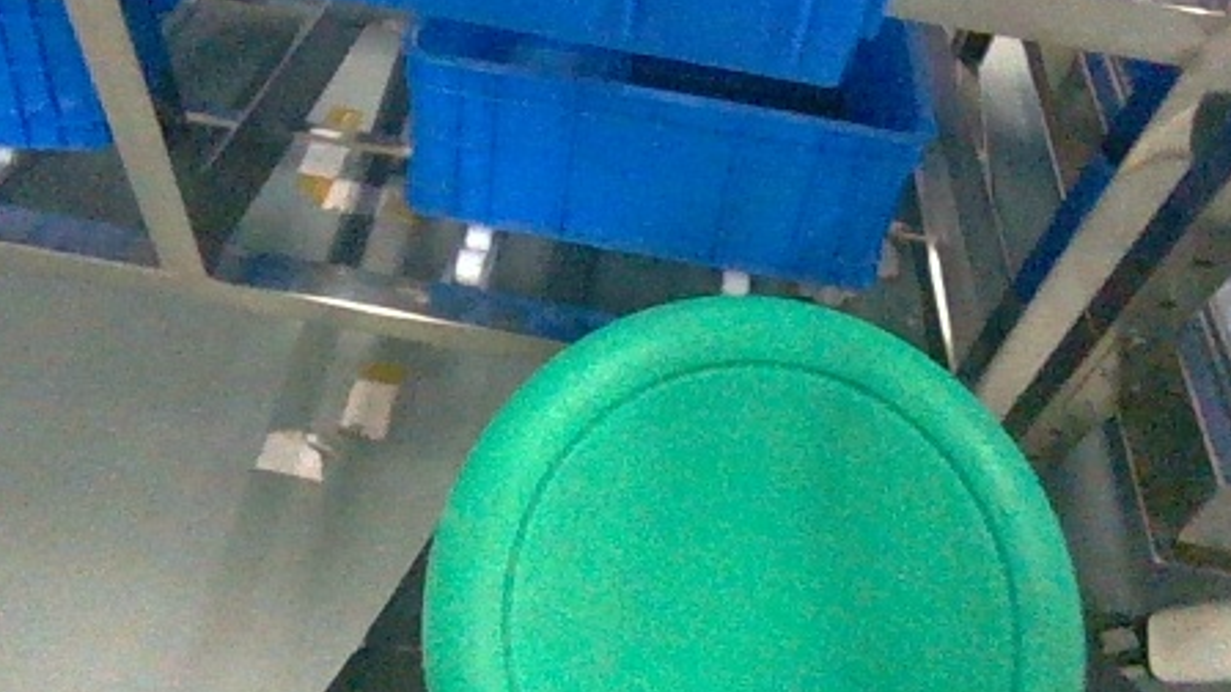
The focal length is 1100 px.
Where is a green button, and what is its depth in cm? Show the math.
Pixel: (754, 586)
Edge pixels: (427, 571), (1075, 571)
Size in pixels = 1075 - 427 = 648 px
True size ≈ 4.1 cm
Depth = focal length * true size / size in pixels = 1100 * 4.1 / 648 = 7.0 cm
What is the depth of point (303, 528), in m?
1.016
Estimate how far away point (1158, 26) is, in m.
0.566
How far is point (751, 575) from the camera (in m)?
0.069
